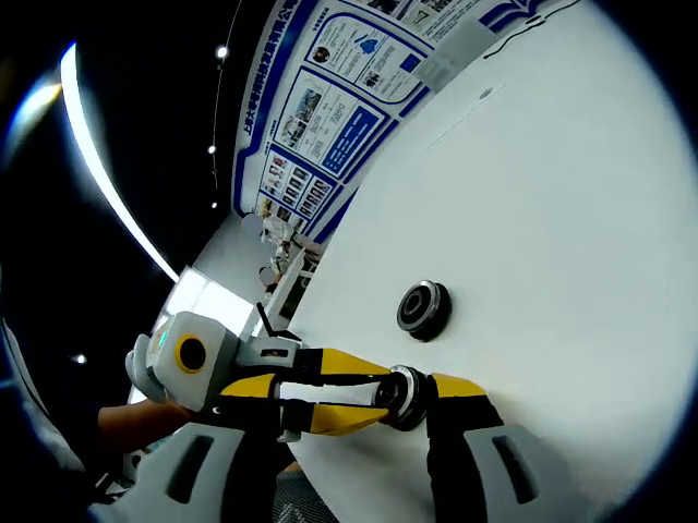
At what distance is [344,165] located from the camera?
259.0cm

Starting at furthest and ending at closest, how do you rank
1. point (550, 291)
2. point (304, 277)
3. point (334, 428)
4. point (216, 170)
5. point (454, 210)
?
1. point (216, 170)
2. point (304, 277)
3. point (454, 210)
4. point (334, 428)
5. point (550, 291)

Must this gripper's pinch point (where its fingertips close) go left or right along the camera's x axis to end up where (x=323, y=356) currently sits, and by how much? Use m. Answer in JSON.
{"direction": "left", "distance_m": 0.025}

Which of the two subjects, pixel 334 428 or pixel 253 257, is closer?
pixel 334 428

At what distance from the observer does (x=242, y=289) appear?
154.72 inches

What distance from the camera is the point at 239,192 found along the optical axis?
3.595 m

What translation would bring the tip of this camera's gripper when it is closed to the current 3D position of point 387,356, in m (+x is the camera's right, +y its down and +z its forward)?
(0.026, 0.014, 0.065)

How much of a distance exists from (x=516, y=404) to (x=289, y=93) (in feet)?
9.070

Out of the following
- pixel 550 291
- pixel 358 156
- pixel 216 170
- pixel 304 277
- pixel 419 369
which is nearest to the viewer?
pixel 550 291

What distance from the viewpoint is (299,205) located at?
136.24 inches

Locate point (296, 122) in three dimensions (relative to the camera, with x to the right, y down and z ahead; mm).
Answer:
(-658, -1696, 2203)

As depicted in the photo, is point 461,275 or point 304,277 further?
point 304,277

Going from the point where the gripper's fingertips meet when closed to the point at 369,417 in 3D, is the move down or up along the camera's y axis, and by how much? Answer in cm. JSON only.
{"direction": "down", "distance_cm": 2.3}

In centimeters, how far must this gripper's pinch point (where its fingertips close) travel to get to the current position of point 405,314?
6.1

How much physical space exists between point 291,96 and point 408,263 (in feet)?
8.492

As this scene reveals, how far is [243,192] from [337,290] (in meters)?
3.920

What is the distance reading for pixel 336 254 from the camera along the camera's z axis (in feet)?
2.060

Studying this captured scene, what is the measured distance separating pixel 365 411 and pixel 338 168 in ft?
9.438

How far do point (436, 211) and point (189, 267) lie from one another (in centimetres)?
462.3

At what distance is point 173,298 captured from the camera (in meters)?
3.289

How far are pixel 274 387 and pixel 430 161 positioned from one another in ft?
1.326

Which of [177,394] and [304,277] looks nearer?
[177,394]

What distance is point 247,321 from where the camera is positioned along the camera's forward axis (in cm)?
376.2

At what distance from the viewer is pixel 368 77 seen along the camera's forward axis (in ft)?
5.137

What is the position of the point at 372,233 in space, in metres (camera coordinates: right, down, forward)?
(0.036, -0.069, 0.434)

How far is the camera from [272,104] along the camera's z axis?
2019 mm

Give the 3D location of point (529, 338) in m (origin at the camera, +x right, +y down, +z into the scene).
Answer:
(0.089, 0.035, 0.088)
